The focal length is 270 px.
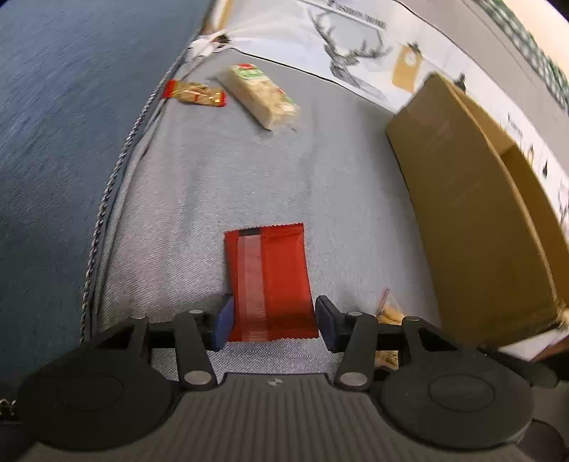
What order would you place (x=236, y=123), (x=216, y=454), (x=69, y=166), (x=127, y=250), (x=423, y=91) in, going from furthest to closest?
(x=423, y=91) → (x=236, y=123) → (x=127, y=250) → (x=69, y=166) → (x=216, y=454)

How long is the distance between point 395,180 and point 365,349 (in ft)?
0.956

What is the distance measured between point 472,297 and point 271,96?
0.295m

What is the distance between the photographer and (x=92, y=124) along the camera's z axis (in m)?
0.095

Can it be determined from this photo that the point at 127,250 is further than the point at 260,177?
No

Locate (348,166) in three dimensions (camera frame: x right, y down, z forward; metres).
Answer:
(0.081, -0.083, 0.288)

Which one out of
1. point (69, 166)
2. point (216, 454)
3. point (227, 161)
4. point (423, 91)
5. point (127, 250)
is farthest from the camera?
point (423, 91)

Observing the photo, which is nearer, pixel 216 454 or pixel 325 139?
pixel 216 454

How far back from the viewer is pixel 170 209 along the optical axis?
18.4 cm

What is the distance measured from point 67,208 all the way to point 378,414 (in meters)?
0.132

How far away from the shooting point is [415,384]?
0.054 metres

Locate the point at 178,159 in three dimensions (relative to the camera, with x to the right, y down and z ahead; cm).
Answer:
(-8.5, -6.9, 21.1)

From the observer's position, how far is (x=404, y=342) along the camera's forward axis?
0.078 metres

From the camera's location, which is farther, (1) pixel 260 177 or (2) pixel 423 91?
(2) pixel 423 91

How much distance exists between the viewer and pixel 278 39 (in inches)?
15.64

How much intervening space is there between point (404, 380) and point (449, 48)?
2.358 feet

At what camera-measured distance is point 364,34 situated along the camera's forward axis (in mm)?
408

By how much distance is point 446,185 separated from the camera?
252 millimetres

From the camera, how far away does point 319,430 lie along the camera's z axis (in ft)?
0.146

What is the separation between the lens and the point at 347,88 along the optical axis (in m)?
0.389

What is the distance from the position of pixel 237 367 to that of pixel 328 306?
0.247ft

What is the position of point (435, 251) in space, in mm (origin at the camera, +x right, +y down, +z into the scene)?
(178, 15, 260)

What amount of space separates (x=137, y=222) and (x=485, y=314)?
0.997ft
